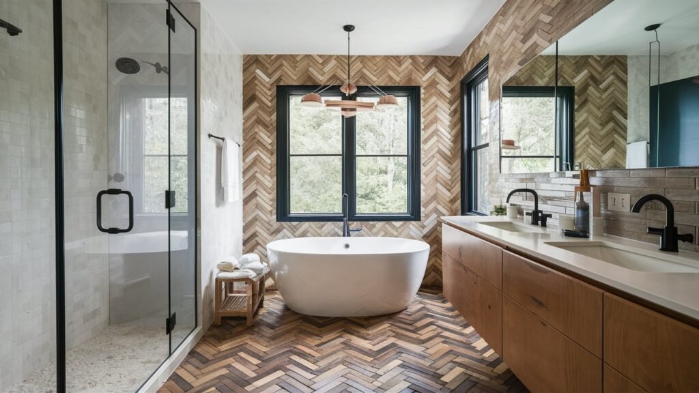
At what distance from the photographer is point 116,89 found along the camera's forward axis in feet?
6.56

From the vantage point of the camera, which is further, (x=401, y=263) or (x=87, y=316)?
(x=401, y=263)

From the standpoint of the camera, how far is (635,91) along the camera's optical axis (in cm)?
150

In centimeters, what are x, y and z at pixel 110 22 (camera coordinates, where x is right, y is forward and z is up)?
(-131, 195, 95)

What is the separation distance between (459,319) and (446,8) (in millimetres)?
2580

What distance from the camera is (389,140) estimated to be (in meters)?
4.05

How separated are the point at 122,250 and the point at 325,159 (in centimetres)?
236

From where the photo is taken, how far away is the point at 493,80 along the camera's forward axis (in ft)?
10.0

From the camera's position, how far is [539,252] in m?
1.38

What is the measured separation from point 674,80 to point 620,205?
572 mm

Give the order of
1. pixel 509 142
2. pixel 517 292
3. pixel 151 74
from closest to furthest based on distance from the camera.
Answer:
pixel 517 292 < pixel 151 74 < pixel 509 142

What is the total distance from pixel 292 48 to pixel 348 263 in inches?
92.0

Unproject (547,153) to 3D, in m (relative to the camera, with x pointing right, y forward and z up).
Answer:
(1.22, 2.21, 0.27)

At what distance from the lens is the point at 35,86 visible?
158 cm

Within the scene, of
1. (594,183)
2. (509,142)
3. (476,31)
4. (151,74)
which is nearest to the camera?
(594,183)

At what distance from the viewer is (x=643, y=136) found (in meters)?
1.48

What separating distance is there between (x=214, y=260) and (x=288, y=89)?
6.63 ft

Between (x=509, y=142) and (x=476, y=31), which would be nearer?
(x=509, y=142)

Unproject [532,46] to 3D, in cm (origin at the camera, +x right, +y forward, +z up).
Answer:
(122, 239, 100)

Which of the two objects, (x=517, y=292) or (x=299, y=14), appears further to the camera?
(x=299, y=14)

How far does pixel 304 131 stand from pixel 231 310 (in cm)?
205

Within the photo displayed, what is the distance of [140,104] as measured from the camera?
2.10 m

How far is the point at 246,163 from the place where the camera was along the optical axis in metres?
3.94
